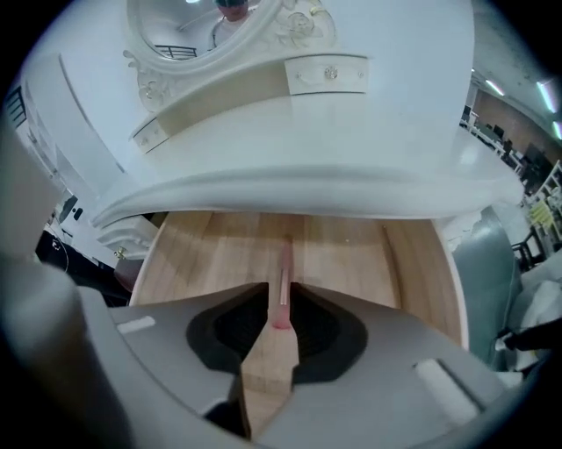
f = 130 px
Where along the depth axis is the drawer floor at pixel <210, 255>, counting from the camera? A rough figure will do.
The distance from the camera to the drawer floor at pixel <210, 255> is 20 cm.
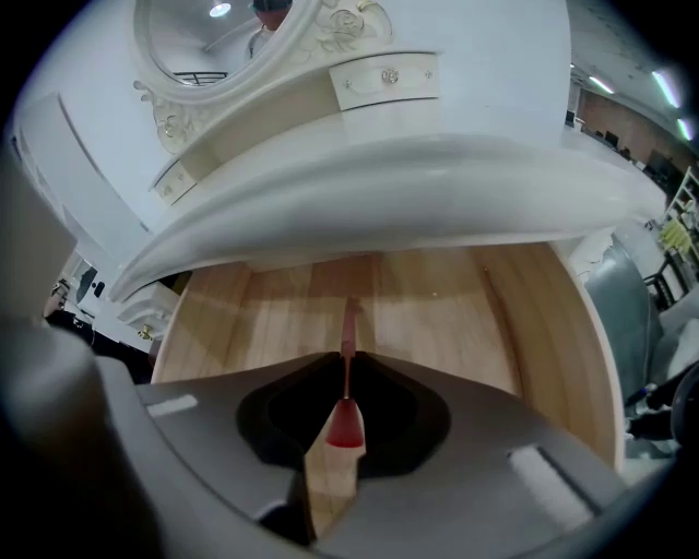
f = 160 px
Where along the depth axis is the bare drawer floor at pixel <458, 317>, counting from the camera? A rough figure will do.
The distance from the camera to the bare drawer floor at pixel <458, 317> is 13 cm.
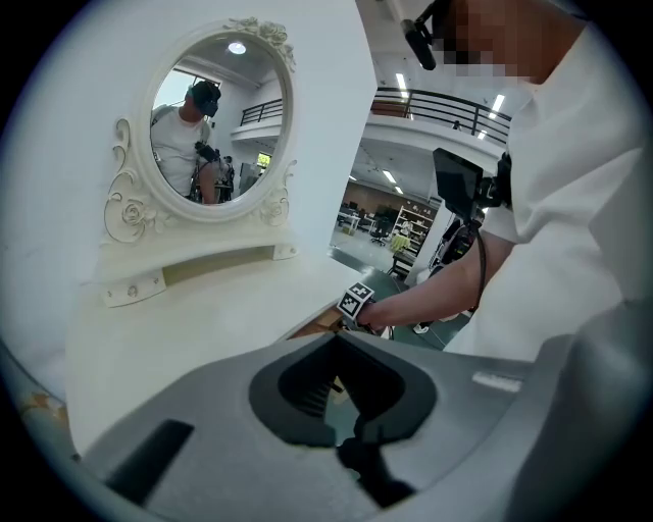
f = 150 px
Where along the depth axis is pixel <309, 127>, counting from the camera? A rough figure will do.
The distance from the camera to pixel <309, 127> is 58 cm.
